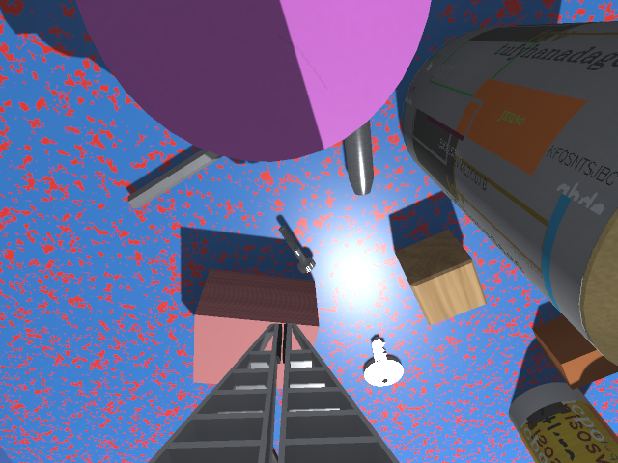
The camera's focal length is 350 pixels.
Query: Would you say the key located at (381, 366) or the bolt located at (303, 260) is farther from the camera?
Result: The key is further.
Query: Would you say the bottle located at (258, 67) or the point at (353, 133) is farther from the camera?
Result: The point at (353, 133) is further.
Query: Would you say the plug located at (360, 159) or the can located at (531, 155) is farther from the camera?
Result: The plug is further.
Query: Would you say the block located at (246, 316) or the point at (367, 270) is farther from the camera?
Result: The point at (367, 270) is further.
